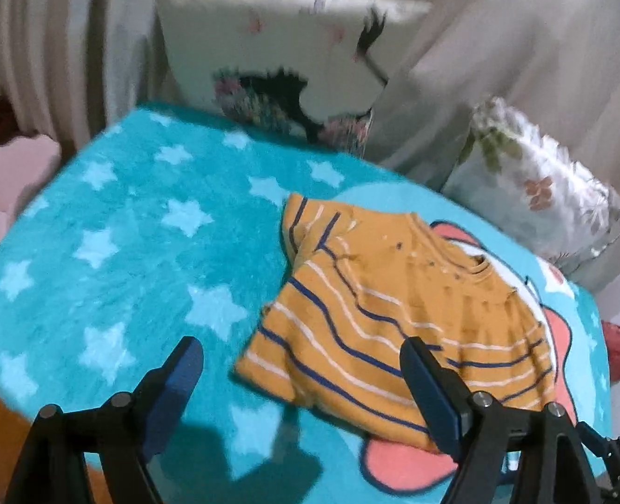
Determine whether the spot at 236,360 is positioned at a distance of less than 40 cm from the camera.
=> yes
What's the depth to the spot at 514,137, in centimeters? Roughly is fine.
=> ~34 cm
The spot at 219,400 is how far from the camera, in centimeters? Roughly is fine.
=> ~19 cm
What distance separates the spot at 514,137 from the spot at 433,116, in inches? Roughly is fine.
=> ~6 in
